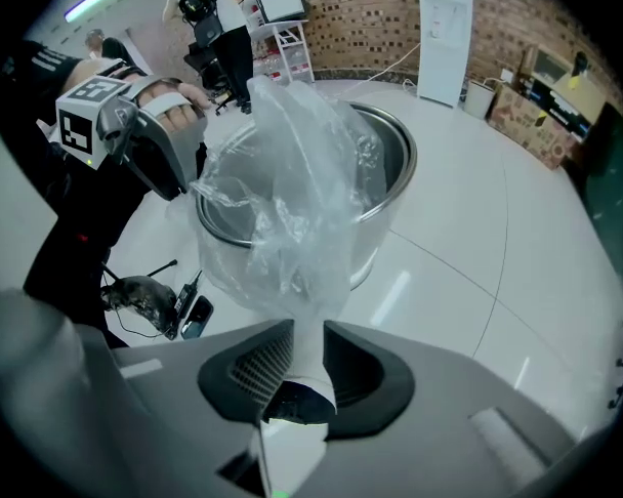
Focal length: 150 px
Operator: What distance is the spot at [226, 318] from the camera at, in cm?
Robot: Maybe 40.5 cm.
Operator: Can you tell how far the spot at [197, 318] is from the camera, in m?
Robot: Roughly 0.419 m.
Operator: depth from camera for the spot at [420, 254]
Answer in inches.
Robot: Depth: 13.7 in.
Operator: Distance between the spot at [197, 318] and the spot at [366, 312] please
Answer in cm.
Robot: That's roughly 51.8 cm.
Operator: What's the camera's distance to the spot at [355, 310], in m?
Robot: 0.336 m, roughly.
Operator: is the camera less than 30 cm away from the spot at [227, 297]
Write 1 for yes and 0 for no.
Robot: 0
